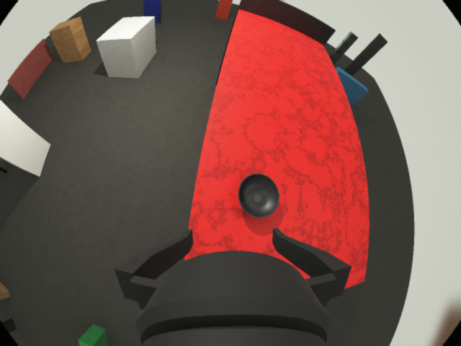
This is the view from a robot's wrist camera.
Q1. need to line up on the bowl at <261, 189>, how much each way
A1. Right: 7.7cm, then up: 0.7cm

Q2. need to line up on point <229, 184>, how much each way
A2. Left: 0.7cm, then up: 2.0cm

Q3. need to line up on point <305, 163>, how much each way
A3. Right: 23.6cm, then up: 7.9cm

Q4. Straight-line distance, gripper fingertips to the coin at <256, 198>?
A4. Around 29.2cm

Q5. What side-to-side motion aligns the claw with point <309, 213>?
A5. Right: 23.3cm

